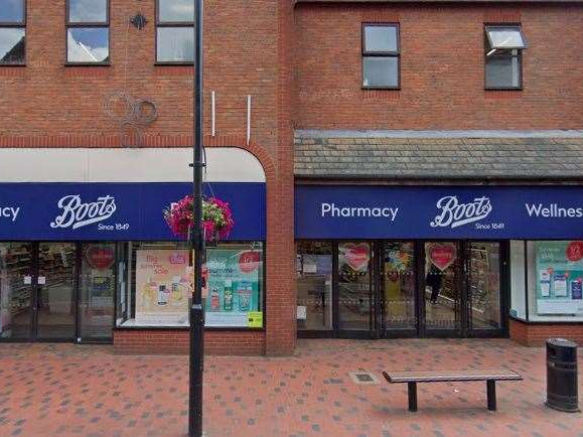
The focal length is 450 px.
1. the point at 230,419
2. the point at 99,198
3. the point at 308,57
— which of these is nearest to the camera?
the point at 230,419

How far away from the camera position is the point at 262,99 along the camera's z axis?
8.65 metres

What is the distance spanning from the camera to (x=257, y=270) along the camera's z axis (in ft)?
29.3

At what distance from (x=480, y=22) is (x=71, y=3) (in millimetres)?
8658

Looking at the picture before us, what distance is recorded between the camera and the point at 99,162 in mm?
8469

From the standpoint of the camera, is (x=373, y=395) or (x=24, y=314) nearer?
(x=373, y=395)

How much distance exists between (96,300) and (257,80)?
5.68 meters

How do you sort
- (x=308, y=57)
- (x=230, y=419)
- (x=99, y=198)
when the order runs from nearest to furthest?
(x=230, y=419)
(x=99, y=198)
(x=308, y=57)

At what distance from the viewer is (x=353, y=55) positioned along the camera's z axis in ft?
32.8

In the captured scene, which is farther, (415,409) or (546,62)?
(546,62)

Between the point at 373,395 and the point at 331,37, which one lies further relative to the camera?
the point at 331,37

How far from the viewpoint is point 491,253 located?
1024 cm

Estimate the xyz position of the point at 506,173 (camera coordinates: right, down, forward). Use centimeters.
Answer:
(423, -88, 888)

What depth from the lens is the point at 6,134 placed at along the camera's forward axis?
27.9ft

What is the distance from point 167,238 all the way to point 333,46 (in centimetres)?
556

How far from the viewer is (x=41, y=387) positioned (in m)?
6.72

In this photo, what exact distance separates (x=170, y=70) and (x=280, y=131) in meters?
2.43

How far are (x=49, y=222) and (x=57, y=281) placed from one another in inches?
68.1

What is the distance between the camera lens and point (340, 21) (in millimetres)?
10020

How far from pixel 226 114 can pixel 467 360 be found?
21.2 ft

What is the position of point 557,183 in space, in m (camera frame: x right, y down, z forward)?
(5.29, -0.69, 9.01)

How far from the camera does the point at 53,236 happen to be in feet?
27.5

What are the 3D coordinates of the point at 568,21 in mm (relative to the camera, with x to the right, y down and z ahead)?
(6177, -4395, 10108)
